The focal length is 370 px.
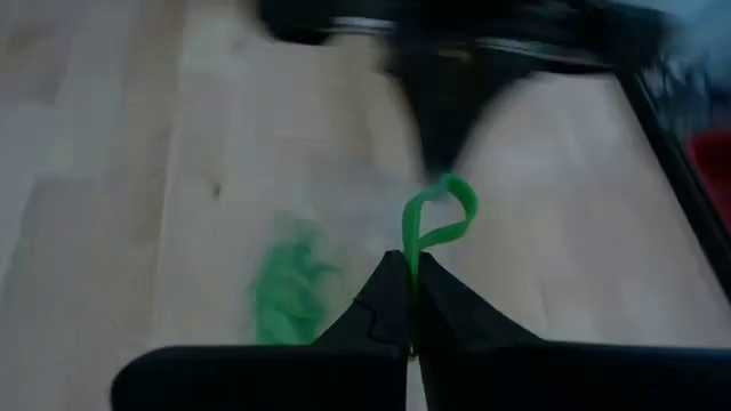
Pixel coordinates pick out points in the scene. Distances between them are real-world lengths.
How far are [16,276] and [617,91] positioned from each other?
612 mm

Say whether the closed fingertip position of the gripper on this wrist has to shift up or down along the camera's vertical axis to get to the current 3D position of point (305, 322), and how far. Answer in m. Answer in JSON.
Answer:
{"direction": "down", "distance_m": 0.064}

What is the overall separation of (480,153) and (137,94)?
1.021ft

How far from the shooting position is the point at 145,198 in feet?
0.893

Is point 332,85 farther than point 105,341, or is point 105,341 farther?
point 332,85

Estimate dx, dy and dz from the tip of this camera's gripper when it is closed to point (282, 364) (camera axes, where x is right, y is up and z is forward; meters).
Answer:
(-0.019, 0.004, -0.074)

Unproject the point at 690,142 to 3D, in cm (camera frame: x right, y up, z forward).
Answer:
(36.7, 7.5, 42.0)

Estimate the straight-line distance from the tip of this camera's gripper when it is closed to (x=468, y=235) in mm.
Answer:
228

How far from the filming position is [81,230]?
9.97 inches

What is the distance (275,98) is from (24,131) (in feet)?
0.614

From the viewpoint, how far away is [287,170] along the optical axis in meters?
0.309

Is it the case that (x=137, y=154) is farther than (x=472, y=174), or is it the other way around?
(x=472, y=174)

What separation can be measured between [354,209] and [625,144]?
13.26 inches

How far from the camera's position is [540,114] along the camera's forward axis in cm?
41.0

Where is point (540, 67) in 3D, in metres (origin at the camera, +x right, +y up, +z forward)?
(0.078, 0.064, 0.168)

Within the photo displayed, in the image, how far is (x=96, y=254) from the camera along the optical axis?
25.0 centimetres

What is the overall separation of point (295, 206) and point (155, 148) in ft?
0.387

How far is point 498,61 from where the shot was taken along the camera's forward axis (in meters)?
0.166

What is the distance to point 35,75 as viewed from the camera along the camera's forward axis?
29.1cm

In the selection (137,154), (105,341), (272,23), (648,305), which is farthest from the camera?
(648,305)

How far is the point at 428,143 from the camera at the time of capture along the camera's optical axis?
187 mm

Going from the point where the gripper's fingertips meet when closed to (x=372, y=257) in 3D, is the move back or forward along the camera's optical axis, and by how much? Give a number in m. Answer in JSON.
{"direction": "forward", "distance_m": 0.186}

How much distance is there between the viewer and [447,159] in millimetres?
189

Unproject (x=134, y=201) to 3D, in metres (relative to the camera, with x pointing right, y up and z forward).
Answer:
(-0.173, 0.004, 0.269)

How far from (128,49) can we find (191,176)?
0.456ft

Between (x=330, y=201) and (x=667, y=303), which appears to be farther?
(x=667, y=303)

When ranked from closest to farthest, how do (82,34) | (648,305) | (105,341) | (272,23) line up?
(272,23) < (105,341) < (82,34) < (648,305)
